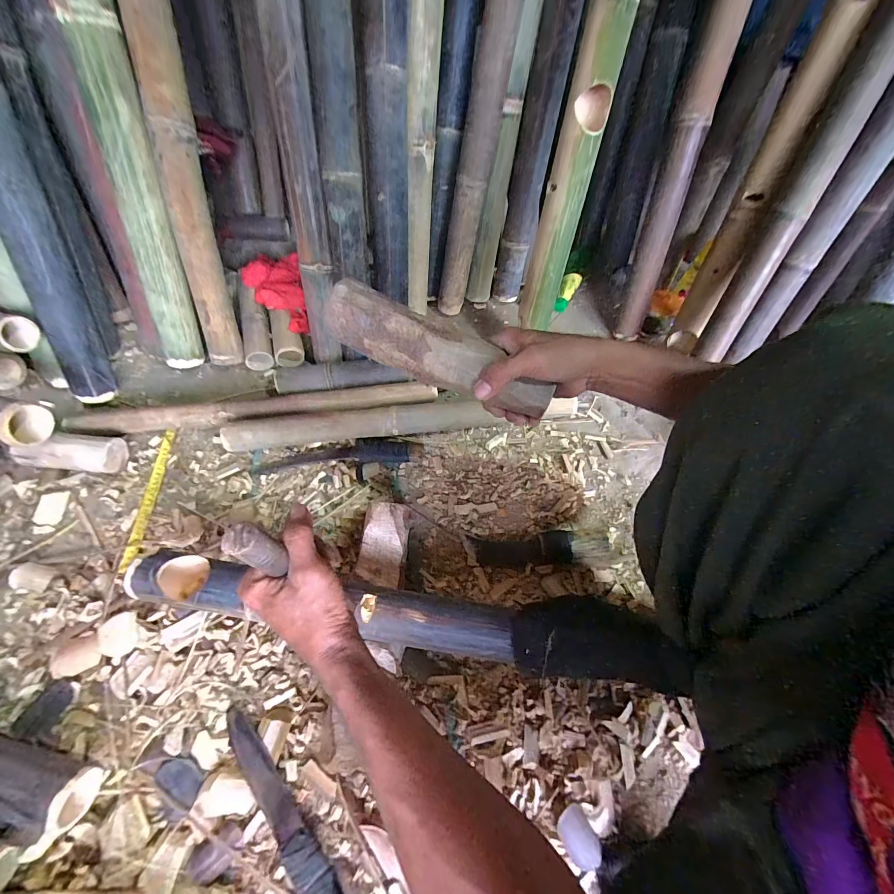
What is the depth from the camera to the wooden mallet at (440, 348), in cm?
38.5
